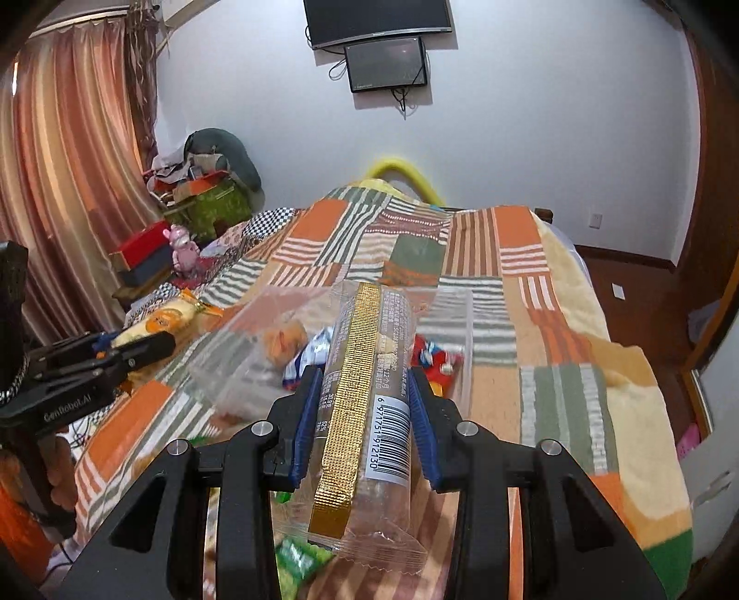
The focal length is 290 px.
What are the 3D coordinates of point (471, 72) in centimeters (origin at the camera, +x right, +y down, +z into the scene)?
(55.1, -116.9, 98.3)

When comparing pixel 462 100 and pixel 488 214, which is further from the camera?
pixel 462 100

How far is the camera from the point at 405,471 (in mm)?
89

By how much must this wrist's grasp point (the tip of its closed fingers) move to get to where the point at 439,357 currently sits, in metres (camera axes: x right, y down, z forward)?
(0.073, 0.013, 0.135)

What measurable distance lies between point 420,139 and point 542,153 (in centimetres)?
68.3

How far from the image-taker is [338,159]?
4.882 ft

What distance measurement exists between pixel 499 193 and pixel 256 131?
4.913 ft

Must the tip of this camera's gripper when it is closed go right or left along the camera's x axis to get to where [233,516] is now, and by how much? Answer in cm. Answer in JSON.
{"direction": "left", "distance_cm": 2.9}

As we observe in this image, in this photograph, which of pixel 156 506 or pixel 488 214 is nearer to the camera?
pixel 156 506

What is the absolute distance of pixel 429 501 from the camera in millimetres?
175

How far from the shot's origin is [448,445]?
0.240ft

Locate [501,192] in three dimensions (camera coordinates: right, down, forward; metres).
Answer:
(0.781, -0.635, 1.366)

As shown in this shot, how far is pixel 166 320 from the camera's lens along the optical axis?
0.175 metres

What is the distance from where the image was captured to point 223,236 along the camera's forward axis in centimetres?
119.5

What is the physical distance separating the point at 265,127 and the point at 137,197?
94.6 centimetres

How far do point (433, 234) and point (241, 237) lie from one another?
0.841 meters

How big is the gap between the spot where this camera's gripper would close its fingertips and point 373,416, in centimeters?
3.2

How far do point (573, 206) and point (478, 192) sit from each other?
60.8 cm

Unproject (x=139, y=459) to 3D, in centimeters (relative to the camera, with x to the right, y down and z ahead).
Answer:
(-26.9, 18.5, 23.0)

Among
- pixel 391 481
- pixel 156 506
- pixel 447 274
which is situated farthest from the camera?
pixel 447 274

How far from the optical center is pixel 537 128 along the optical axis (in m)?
1.061

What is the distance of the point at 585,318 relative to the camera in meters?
0.376

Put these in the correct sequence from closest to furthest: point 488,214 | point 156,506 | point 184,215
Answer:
point 156,506, point 488,214, point 184,215

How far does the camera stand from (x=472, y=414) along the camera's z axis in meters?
0.236

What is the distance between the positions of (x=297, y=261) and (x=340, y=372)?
1.956 ft

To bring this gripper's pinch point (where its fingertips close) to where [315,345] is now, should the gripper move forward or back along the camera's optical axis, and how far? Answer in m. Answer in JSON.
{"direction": "forward", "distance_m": 0.134}
